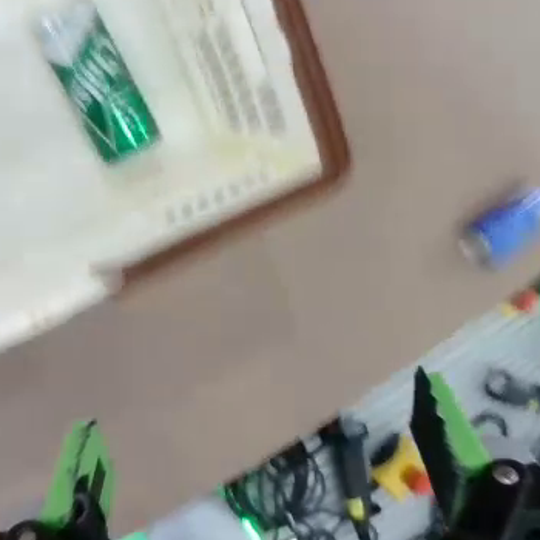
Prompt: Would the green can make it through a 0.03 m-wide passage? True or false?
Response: false

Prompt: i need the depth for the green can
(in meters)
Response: 0.394 m

